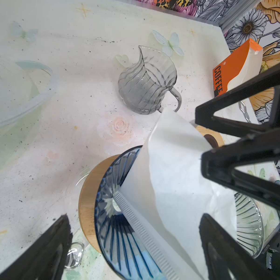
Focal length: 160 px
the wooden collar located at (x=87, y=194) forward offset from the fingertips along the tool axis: 5.4cm.
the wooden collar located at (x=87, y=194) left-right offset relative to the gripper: Left 4.6cm.
